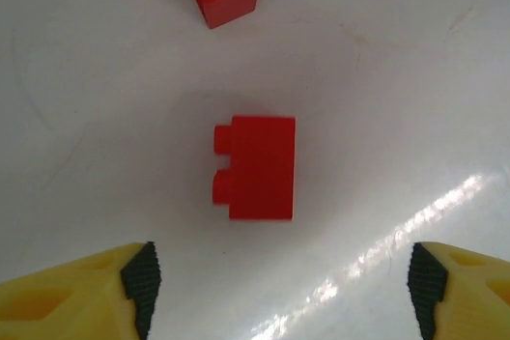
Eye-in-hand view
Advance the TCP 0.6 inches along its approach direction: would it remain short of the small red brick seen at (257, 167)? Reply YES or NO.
YES
